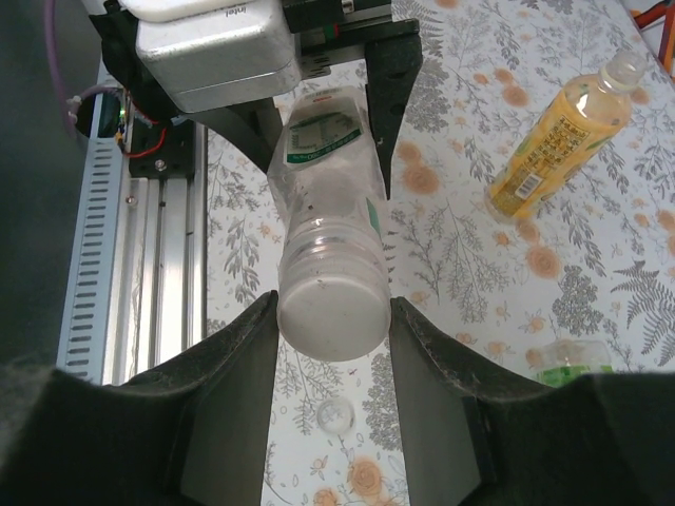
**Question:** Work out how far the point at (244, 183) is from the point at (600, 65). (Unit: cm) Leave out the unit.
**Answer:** 59.0

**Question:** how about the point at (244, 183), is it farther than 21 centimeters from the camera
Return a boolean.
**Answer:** true

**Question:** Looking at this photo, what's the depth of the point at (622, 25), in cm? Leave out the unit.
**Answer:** 70.1

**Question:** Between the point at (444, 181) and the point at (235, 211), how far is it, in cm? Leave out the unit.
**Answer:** 25.5

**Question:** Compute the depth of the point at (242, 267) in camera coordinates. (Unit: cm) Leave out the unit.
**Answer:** 43.7

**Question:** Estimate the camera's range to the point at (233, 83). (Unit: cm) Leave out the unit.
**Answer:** 12.2

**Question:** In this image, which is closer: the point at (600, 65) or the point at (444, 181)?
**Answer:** point at (444, 181)

